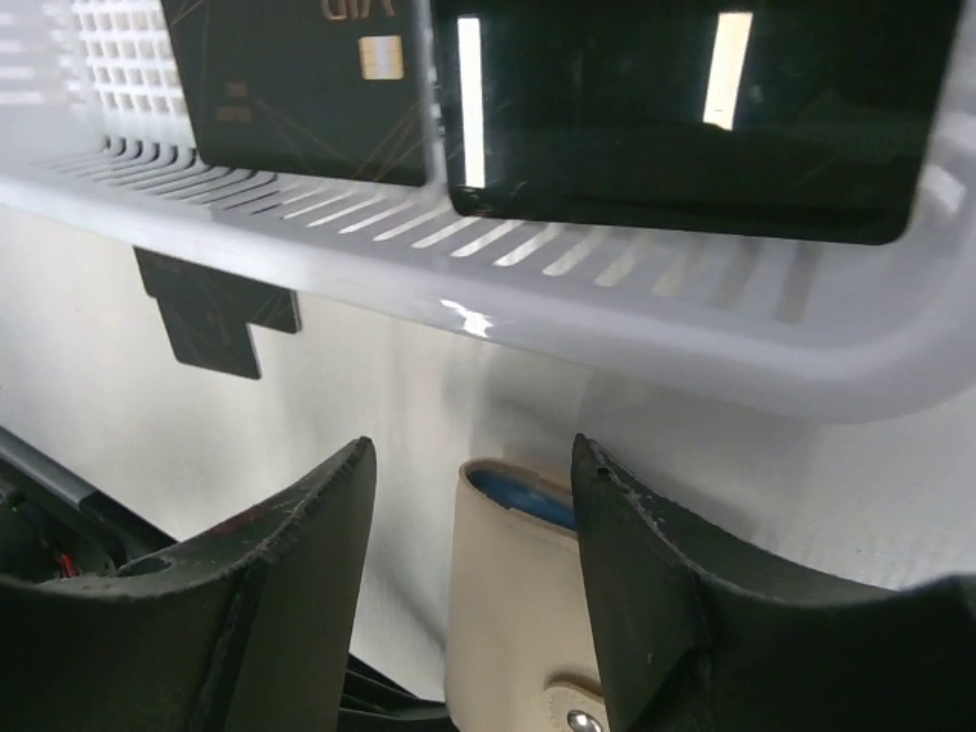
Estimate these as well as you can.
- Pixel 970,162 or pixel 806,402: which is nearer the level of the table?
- pixel 970,162
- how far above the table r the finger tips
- 0.6 inches
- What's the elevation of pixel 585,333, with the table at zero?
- 1.6 inches
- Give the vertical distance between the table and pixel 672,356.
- 1.6 inches
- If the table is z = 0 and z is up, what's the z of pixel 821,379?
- 1.6 inches
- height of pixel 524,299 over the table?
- 1.5 inches
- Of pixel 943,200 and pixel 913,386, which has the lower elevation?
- pixel 943,200
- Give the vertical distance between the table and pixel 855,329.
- 1.3 inches
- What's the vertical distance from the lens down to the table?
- 4.7 inches
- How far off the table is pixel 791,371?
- 1.6 inches
